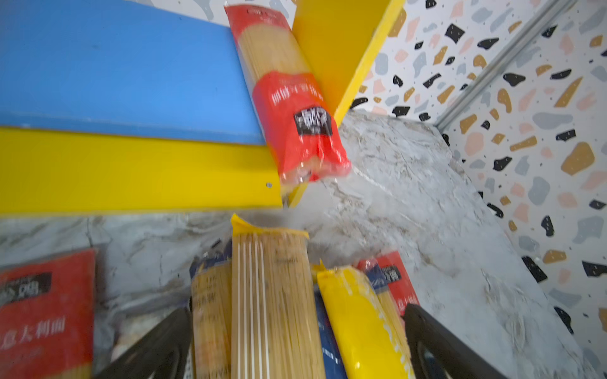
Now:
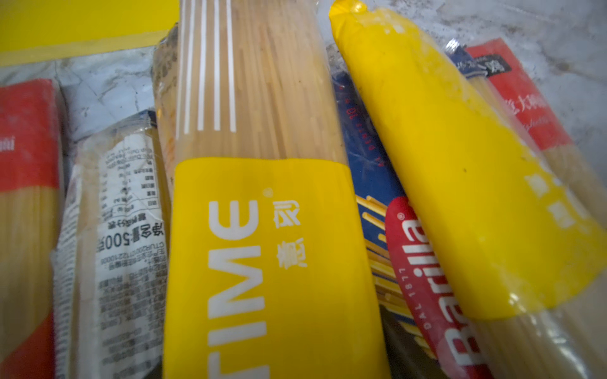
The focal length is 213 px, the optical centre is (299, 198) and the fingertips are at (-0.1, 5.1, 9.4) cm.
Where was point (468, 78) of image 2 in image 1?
[381, 291]
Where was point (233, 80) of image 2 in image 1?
[267, 342]
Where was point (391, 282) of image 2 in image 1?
out of view
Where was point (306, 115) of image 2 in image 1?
[304, 357]
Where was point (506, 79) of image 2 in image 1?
[398, 286]
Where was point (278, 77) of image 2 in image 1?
[288, 329]
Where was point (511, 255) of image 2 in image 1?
out of view
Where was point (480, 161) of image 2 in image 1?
out of view
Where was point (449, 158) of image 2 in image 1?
out of view
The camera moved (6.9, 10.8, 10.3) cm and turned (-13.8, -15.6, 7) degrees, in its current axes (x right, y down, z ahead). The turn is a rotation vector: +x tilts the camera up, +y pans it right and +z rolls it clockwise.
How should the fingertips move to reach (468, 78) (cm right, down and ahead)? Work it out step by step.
Match in image 1: (381, 291)
Lens distortion: small, but non-square pixels can throw off triangulation
Estimated depth ≈ 14.6 cm
Right of the camera ≈ 11.6 cm
Down from the camera ≈ -7.8 cm
Offset = (right, down, depth) - fingertips = (11.6, -7.8, 14.6) - (-0.1, 5.1, 9.4) = (11.7, -12.9, 5.2) cm
Would the fingertips close on that exact spot? no
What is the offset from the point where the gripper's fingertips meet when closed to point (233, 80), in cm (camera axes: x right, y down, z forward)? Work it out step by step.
Match in image 1: (267, 342)
Lens distortion: small, but non-square pixels can throw off triangulation
Estimated depth ≈ 9.4 cm
Right of the camera ≈ -2.9 cm
Down from the camera ≈ -4.9 cm
Offset = (right, down, depth) - fingertips = (-2.9, -4.9, 9.4) - (-0.1, 5.1, 9.4) = (-2.8, -10.0, 0.0) cm
Would the fingertips close on that exact spot? no
